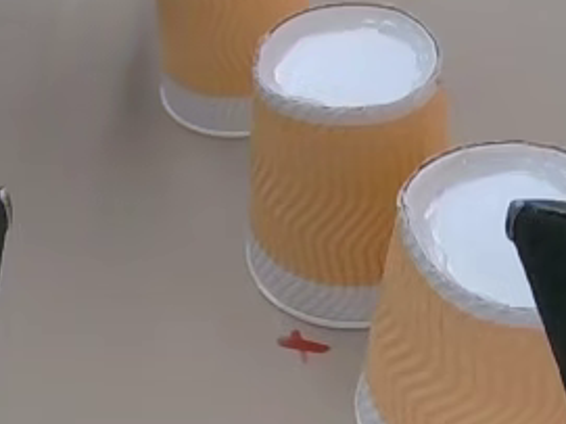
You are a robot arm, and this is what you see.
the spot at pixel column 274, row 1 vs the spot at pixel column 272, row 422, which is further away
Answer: The spot at pixel column 274, row 1
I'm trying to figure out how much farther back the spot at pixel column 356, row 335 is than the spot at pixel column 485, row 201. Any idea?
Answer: 7.6 cm
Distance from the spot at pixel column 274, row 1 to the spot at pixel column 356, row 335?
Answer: 13.4 cm
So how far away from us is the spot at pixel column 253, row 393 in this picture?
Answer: 26.1 cm
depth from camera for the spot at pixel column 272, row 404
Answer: 25.8 cm
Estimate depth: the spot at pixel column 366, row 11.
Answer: 25.4 cm
